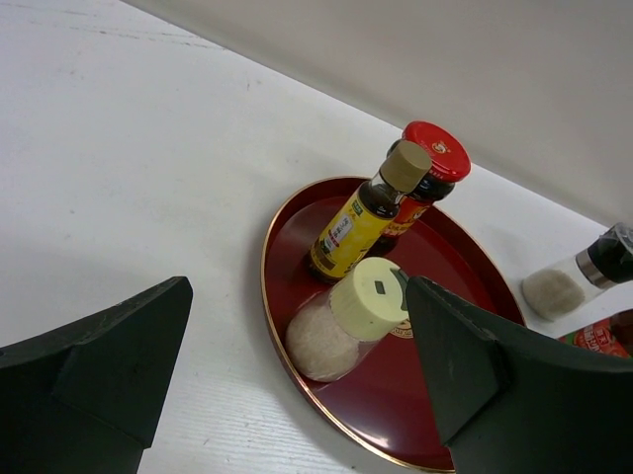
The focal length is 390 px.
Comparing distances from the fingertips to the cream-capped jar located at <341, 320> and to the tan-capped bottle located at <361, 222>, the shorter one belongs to the cream-capped jar.
